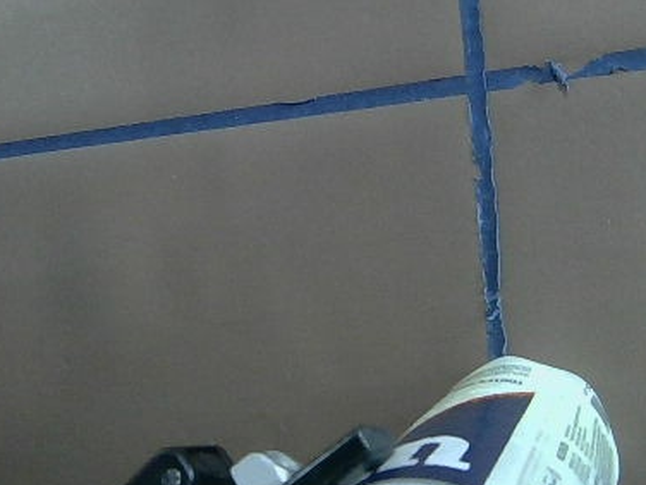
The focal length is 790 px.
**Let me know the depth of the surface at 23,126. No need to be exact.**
20 inches

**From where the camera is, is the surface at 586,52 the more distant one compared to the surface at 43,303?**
no

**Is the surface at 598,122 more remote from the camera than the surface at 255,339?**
no

